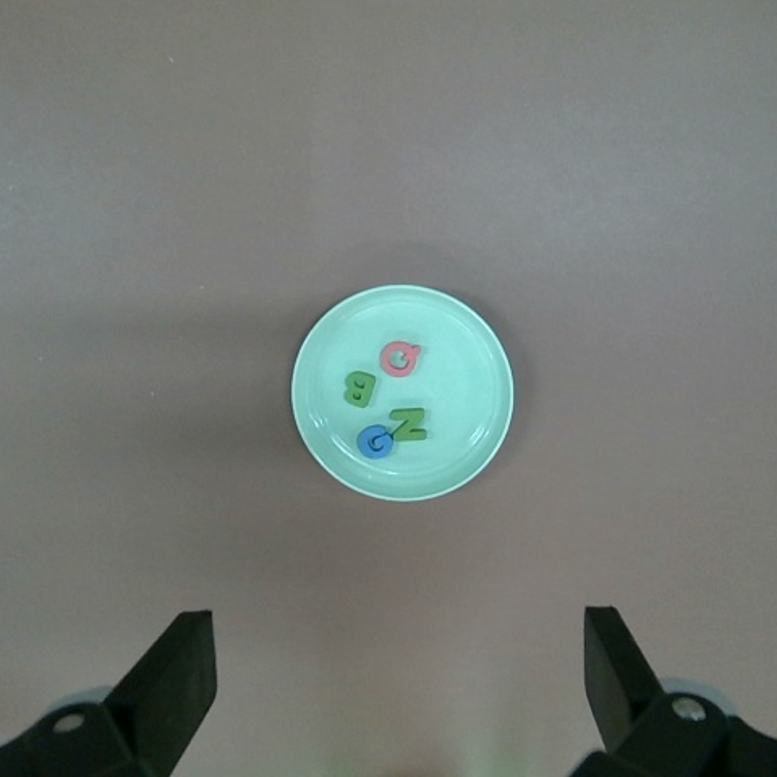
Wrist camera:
Q1. From the tips of the fingers, how far forward along the approach axis is the green plate seen at (402, 421) in inches?
A1. 16.6in

